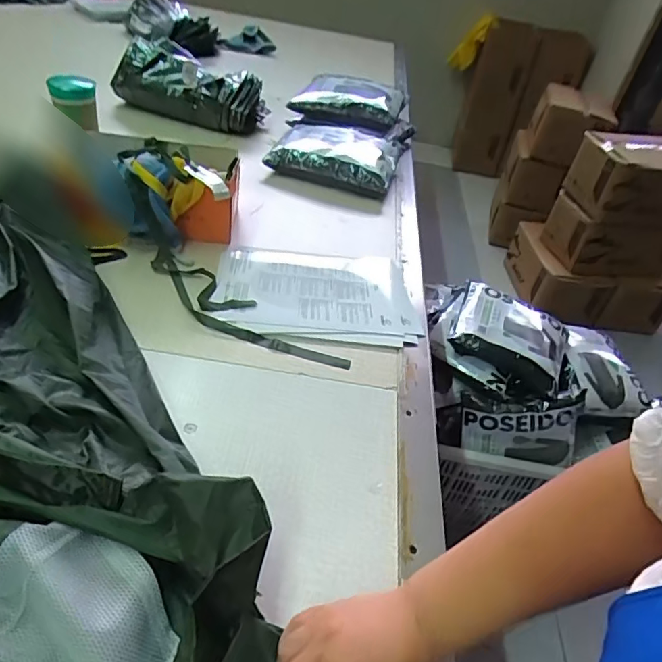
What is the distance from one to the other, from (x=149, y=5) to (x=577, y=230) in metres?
2.10

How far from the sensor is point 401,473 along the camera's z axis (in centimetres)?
59.8

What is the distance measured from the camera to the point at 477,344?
1.20m

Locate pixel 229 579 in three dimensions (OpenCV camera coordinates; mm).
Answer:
(-83, 202, 417)

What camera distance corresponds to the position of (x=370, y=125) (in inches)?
50.03

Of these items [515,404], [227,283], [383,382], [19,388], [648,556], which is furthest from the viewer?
[515,404]

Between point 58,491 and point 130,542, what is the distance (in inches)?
3.42

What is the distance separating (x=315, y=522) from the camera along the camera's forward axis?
0.53 meters

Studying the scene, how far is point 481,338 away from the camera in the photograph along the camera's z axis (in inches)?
46.86

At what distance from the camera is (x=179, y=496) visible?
0.45 meters

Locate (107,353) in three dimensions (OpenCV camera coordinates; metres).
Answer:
(-0.291, 0.029, 0.665)

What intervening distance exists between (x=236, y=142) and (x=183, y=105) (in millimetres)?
151

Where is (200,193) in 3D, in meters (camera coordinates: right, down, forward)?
(-0.207, -0.217, 0.808)

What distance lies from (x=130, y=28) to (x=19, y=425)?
5.776 ft

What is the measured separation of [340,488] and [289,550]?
9.3 cm

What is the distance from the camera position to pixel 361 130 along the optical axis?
1255 mm

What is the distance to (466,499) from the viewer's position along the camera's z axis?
1.37 m

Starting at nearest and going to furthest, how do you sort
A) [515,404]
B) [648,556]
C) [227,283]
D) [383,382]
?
[648,556]
[383,382]
[227,283]
[515,404]

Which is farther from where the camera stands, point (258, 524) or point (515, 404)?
point (515, 404)

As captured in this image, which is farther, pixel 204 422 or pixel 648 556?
pixel 204 422

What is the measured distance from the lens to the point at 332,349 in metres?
0.74

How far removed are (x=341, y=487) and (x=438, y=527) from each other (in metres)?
0.11
